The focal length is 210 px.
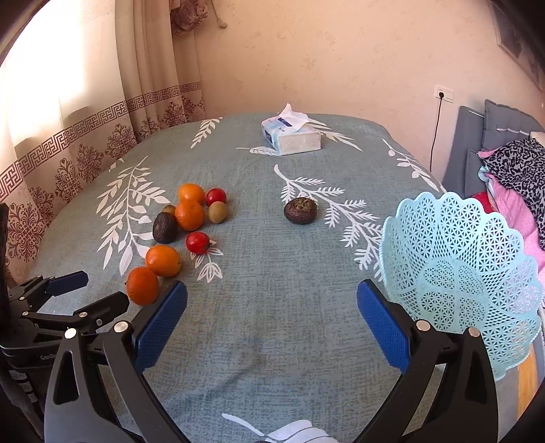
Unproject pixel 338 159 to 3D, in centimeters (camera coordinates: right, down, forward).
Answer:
(13.2, -12.4, 37.7)

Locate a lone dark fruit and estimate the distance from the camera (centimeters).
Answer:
[300,210], 24.9 centimeters

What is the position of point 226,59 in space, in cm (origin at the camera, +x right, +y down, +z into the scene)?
(-24.6, -93.0, 90.2)

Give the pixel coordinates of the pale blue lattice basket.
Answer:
[459, 283]

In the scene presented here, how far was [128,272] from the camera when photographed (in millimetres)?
213

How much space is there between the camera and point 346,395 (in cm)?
10.9

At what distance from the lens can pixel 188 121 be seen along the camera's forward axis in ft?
3.475

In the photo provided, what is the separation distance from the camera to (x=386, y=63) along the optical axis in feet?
2.631

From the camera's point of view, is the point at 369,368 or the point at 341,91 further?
the point at 341,91

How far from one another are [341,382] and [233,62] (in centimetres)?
132.8

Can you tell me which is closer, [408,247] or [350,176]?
[408,247]

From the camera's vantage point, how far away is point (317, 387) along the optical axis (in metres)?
0.117

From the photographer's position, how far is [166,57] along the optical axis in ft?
1.945

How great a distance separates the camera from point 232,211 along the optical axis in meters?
0.288

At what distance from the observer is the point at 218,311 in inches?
6.98

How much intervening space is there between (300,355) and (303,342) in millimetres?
11

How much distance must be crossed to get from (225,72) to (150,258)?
118.8 cm

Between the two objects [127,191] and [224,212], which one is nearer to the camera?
[224,212]

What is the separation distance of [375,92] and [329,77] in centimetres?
29.0
